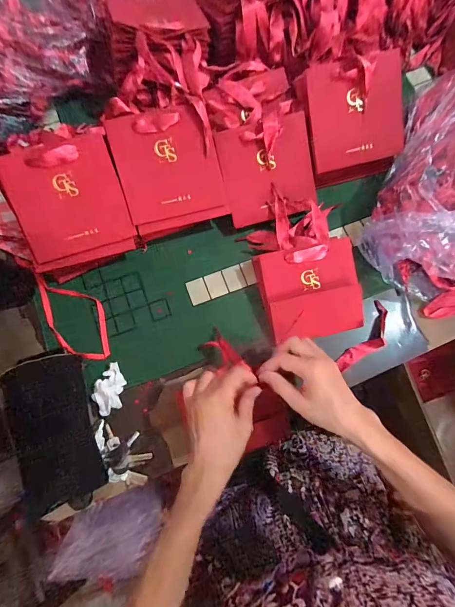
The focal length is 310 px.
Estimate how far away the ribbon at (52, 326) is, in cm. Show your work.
Endpoints: (36, 273), (107, 358)
Actual size ≈ 17.0 cm
Size in the image = √((107 − 36)² + (358 − 273)²) = 111 px
Depth = focal length × actual size ÷ size in the image = 310 × 17.0 ÷ 111 = 47.5 cm
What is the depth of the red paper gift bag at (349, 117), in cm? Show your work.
Endpoints: (330, 62), (355, 179)
Actual size ≈ 18.0 cm
Size in the image = √((355 − 330)² + (179 − 62)²) = 120 px
Depth = focal length × actual size ÷ size in the image = 310 × 18.0 ÷ 120 = 46.5 cm
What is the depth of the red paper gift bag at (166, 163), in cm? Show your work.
Endpoints: (131, 114), (163, 231)
Actual size ≈ 17.6 cm
Size in the image = √((163 − 131)² + (231 − 114)²) = 121 px
Depth = focal length × actual size ÷ size in the image = 310 × 17.6 ÷ 121 = 45.1 cm
